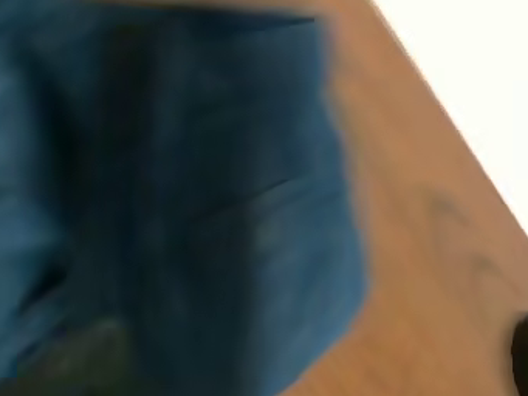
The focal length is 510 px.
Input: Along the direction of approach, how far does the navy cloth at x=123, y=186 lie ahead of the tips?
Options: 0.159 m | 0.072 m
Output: 0.159 m
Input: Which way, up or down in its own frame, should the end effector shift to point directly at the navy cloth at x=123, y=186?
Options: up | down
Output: down
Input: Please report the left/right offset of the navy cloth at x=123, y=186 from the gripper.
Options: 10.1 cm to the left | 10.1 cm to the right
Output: 10.1 cm to the left
